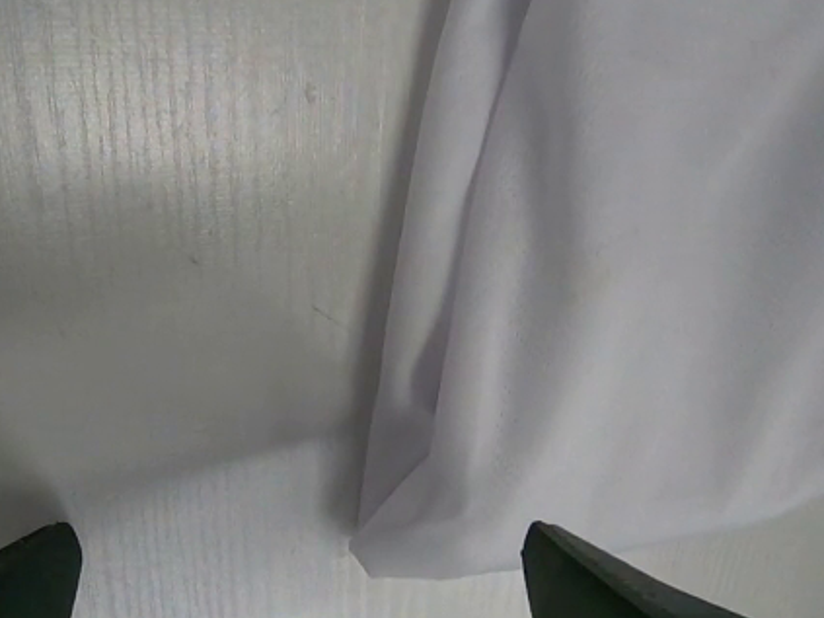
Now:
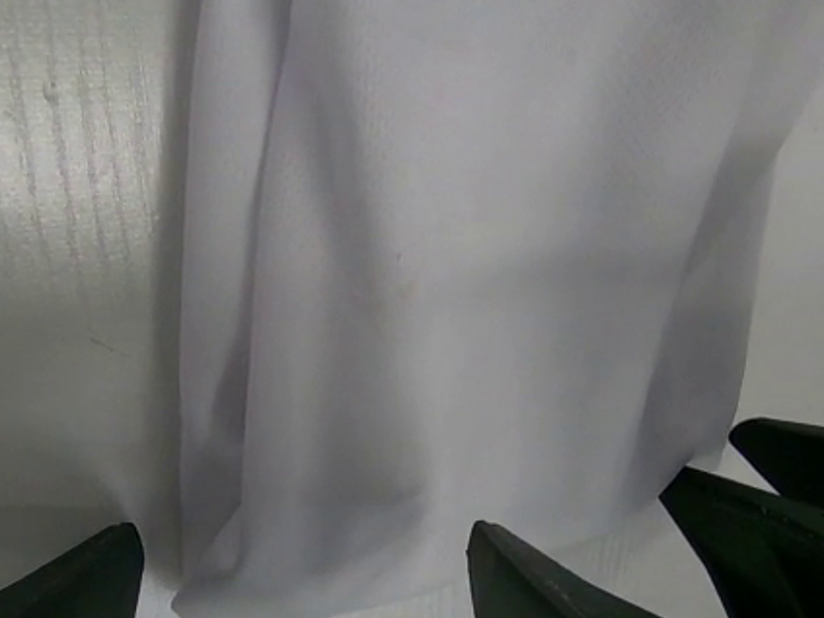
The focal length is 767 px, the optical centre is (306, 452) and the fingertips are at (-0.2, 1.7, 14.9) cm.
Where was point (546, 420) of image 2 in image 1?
[699, 417]
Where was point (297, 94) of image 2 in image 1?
[517, 105]
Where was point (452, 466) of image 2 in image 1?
[608, 450]
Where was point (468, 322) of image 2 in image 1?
[644, 319]
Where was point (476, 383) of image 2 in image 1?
[642, 376]
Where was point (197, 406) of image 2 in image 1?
[394, 374]
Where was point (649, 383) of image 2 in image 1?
[800, 394]
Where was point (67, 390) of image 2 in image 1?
[288, 352]
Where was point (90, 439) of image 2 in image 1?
[300, 399]
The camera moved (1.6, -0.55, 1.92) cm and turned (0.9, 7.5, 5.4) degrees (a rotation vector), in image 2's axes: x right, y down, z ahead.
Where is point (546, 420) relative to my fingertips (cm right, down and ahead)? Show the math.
Match in image 1: (699, 417)
Lens distortion: small, but there's too little parallax to triangulate reliably
Estimated depth: about 20.7 cm
Right of the camera = (x - centre x) * depth / focal length = (546 - 306) * 20.7 / 767 = 6.5 cm
Down from the camera = (y - centre y) * depth / focal length = (420 - 452) * 20.7 / 767 = -0.9 cm
Offset = (right, down, depth) - fingertips = (6.5, -0.9, 20.7) - (-0.2, 1.7, 14.9) = (6.7, -2.6, 5.8) cm
Is that point where the fingertips would close? no
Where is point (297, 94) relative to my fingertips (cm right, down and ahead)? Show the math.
Match in image 1: (517, 105)
Lens distortion: small
Corrected for the turn = (517, 105) rotated by (-0.9, -7.5, -5.4) degrees = (380, 114)
Parallax in x = 380 - 297 = 83 px
Pixels from centre = 380 - 306 = 74 px
Depth = (focal length * move right - pixels from centre * move ahead) / parallax = (767 * 1.6 - 74 * 1.92) / 83 = (1227.2 - 142.08) / 83 = 1085.12 / 83 = 13.1 cm
Right of the camera = (x - centre x) * depth / focal length = (297 - 306) * 13.1 / 767 = -0.2 cm
Down from the camera = (y - centre y) * depth / focal length = (94 - 452) * 13.1 / 767 = -6.1 cm
Offset = (right, down, depth) - fingertips = (-0.2, -6.1, 13.1) - (-0.2, 1.7, 14.9) = (0.0, -7.8, -1.8) cm
Is that point where the fingertips would close? no
